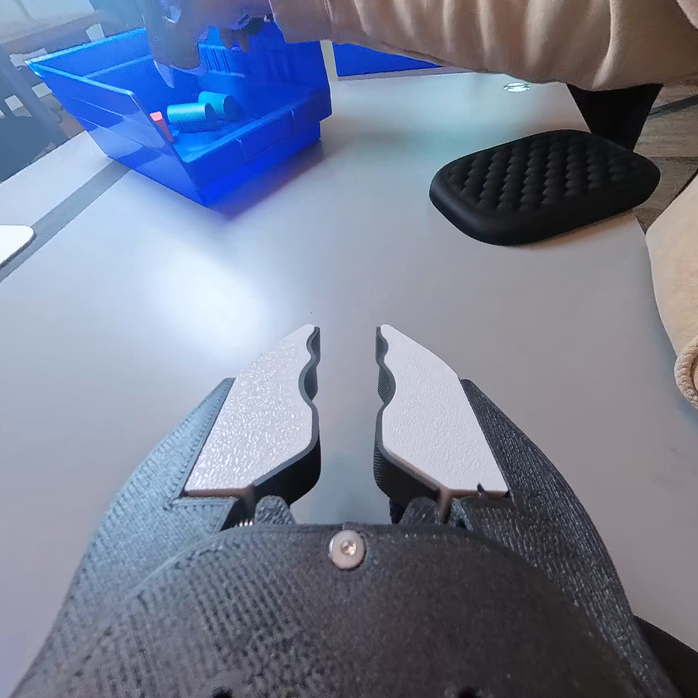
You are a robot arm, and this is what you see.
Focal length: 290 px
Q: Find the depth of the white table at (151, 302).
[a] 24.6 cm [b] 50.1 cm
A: a
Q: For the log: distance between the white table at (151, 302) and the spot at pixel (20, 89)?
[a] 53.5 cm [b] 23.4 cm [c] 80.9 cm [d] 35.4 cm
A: a
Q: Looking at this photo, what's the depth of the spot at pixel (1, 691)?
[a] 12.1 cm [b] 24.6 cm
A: a
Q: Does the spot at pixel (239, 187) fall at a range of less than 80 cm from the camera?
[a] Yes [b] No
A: a
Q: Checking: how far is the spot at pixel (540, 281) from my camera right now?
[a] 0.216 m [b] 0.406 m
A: a
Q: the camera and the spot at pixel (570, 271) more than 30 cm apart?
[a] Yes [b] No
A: b
